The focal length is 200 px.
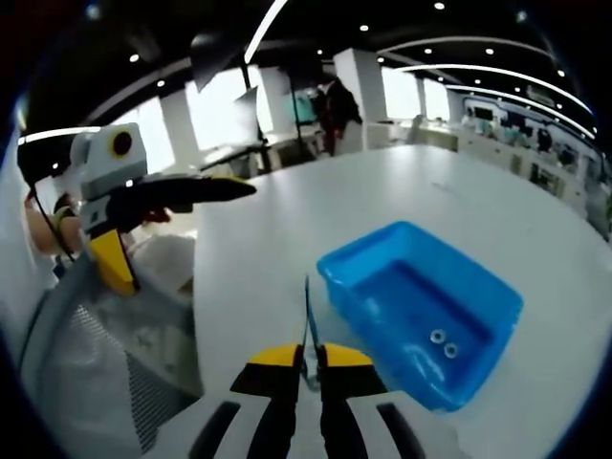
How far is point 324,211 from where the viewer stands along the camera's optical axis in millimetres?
385

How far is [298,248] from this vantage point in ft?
0.988

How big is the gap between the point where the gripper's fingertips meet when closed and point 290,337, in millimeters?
68

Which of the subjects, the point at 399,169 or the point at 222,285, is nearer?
the point at 222,285

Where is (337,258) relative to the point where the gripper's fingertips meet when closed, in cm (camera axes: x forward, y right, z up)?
(6.9, 2.4, 4.9)

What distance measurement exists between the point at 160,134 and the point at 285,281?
4.308m

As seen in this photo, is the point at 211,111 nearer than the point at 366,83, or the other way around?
the point at 366,83

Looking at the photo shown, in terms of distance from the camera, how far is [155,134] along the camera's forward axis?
8.594 feet

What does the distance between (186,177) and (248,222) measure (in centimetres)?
23.7

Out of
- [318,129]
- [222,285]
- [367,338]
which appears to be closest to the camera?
[367,338]

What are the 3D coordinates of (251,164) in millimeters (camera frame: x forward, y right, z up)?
(2044, -630, 886)

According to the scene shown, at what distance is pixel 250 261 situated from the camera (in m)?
0.294

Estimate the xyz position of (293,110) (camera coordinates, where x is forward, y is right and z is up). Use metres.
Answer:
(1.573, -0.141, 1.251)

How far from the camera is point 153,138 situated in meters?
2.633

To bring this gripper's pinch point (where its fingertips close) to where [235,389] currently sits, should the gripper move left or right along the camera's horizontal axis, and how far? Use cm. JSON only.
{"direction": "left", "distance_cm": 3.0}

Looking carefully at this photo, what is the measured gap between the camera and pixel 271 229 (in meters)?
0.365

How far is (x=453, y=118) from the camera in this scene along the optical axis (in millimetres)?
3658

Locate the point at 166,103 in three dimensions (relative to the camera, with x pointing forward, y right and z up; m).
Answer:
(2.410, -2.683, 2.693)

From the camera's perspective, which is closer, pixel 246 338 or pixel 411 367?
pixel 411 367

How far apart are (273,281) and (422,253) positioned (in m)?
0.182

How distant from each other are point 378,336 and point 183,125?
4335 mm

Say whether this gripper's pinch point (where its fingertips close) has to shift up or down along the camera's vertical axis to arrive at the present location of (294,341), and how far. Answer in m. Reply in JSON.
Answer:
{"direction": "down", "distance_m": 0.030}

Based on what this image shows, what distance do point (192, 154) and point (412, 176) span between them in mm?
4040

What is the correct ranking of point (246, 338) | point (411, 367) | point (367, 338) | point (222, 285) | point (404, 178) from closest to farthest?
point (411, 367) → point (367, 338) → point (246, 338) → point (222, 285) → point (404, 178)

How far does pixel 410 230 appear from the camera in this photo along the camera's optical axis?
209mm

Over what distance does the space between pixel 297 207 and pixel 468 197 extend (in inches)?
15.92

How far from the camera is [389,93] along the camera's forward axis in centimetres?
318.5
